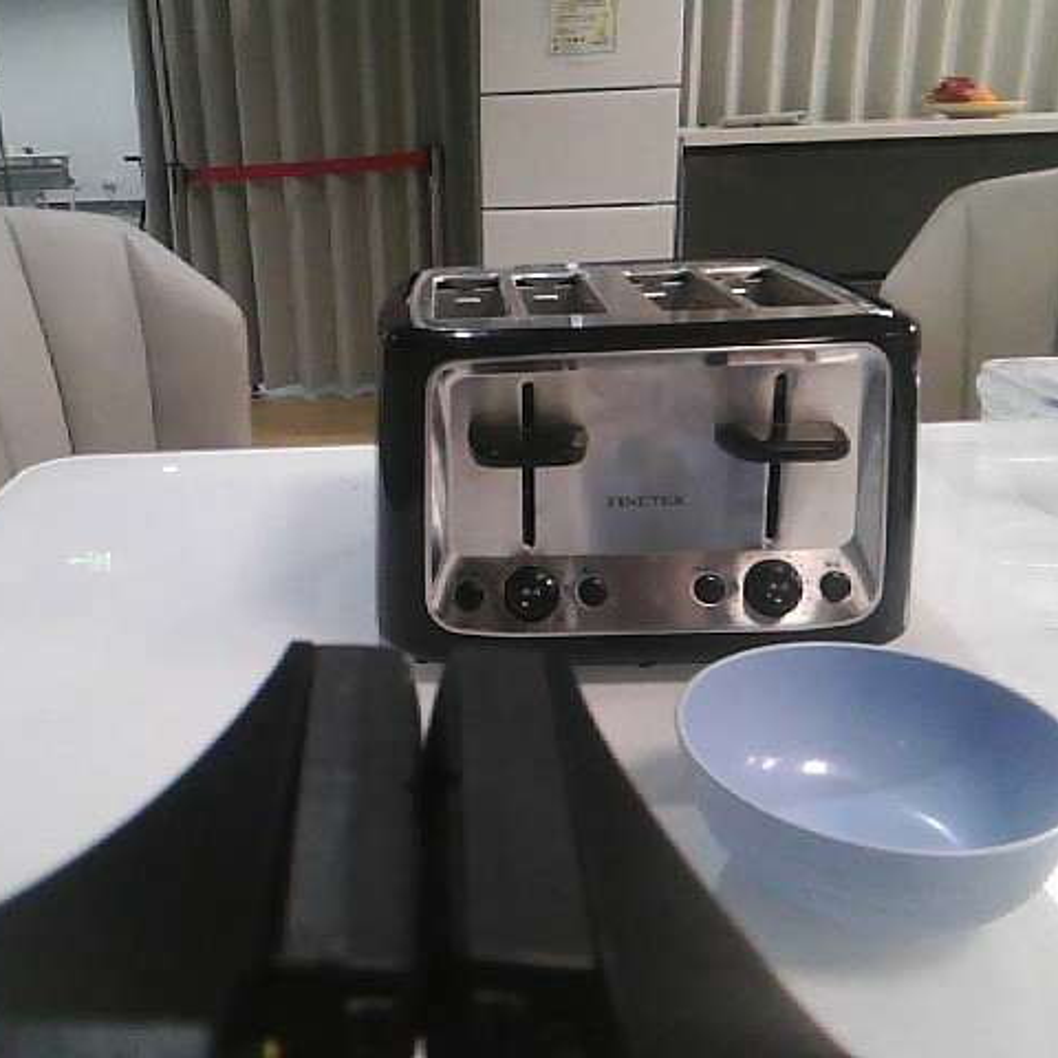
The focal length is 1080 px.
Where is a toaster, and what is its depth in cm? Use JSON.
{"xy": [644, 461], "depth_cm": 51.0}
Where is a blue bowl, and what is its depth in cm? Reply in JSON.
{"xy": [884, 783], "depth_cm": 43.0}
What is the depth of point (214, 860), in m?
0.077
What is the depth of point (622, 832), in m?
0.086
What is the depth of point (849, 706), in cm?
44.0
